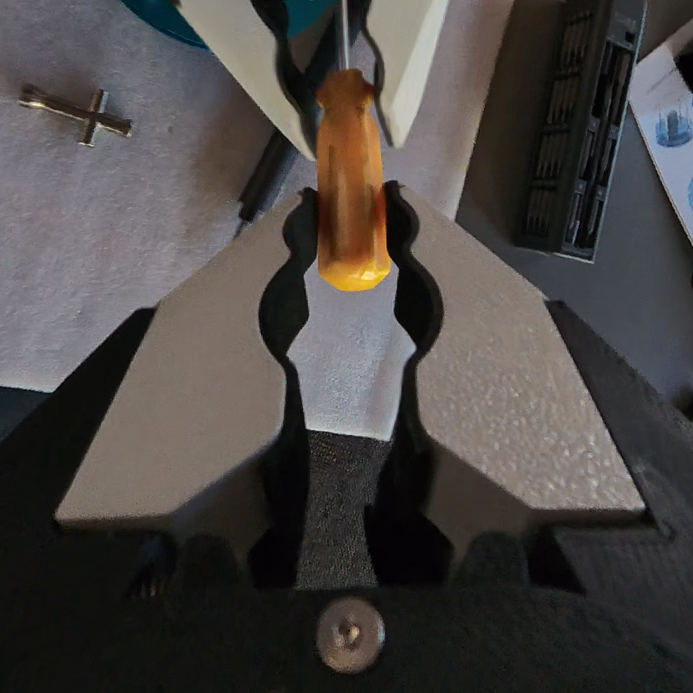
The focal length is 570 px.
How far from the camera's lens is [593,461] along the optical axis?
0.237 ft

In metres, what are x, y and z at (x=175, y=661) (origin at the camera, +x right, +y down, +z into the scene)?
(-0.015, 0.026, 0.055)

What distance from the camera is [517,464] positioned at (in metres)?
0.072

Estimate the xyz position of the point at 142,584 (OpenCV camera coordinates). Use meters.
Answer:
(-0.021, 0.024, 0.066)

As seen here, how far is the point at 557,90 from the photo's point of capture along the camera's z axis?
0.335 meters

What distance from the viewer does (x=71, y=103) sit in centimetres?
24.3

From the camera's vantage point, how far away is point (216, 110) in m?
0.268

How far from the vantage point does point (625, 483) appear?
0.070 metres

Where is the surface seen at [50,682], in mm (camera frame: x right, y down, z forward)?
(-25, 27, 54)

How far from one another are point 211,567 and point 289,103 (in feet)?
0.419

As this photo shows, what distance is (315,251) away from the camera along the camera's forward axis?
13.0 centimetres

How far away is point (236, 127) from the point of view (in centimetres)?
27.4

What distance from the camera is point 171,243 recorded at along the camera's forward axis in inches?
10.96
